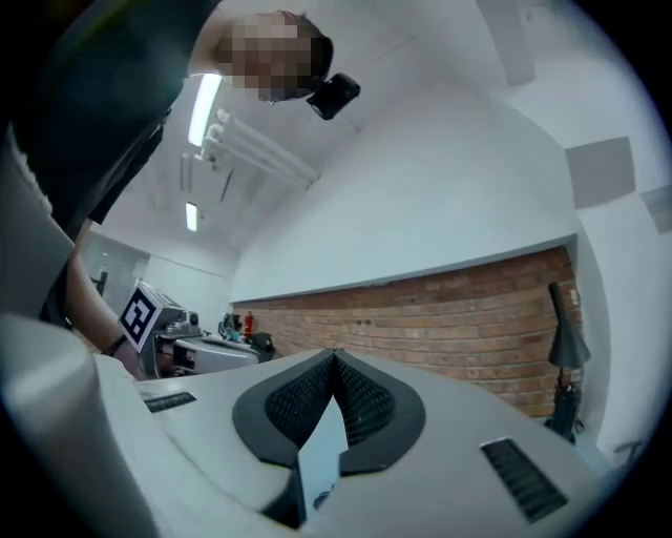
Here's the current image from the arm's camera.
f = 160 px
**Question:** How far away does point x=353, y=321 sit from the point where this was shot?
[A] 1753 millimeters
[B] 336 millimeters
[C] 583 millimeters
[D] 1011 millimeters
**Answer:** D

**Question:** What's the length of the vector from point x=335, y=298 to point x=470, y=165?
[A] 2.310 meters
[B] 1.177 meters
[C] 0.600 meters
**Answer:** B

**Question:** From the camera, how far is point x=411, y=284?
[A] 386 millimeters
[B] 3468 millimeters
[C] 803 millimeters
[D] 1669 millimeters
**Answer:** C

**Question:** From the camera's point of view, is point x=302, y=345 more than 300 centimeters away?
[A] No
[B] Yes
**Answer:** A

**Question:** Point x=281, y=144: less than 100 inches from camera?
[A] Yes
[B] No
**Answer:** A

